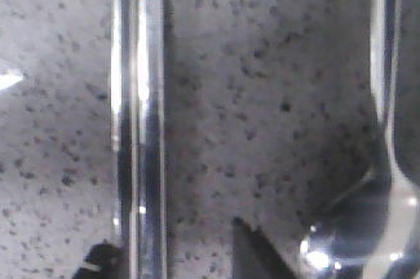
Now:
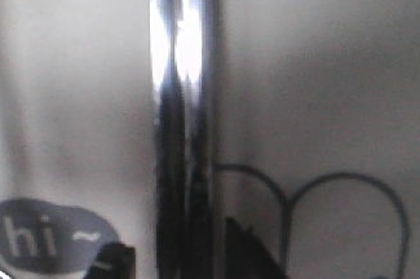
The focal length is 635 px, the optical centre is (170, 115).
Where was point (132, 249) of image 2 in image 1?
on the gripper
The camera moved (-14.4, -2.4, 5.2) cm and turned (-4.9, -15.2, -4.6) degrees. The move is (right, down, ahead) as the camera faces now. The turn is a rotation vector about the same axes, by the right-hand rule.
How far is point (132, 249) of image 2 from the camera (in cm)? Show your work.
Same point in image 1: it moves with the camera, so can't triangulate
Depth by eye ≈ 10.7 cm
